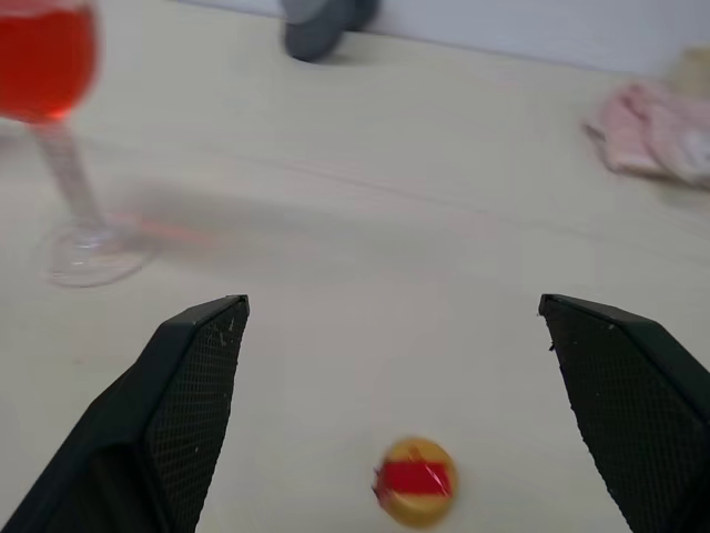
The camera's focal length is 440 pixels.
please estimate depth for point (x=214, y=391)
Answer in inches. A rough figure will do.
Approximately 3 in.
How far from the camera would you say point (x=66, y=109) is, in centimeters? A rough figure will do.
I'd say 21 cm.
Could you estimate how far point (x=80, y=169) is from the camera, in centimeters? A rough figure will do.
Approximately 26 cm.
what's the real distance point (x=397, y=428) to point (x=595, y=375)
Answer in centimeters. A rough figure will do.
Roughly 14 cm in a straight line.
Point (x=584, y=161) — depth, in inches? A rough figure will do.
I'd estimate 16 in.
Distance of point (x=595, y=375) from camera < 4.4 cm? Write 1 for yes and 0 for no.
0
